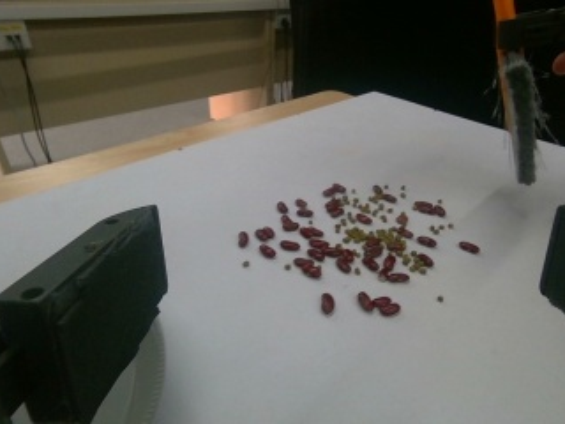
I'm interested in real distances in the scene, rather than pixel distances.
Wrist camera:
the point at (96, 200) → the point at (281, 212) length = 17.5 centimeters
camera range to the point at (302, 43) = 146.3 centimeters
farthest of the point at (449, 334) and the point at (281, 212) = the point at (281, 212)
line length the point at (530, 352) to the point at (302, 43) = 144.0 centimeters
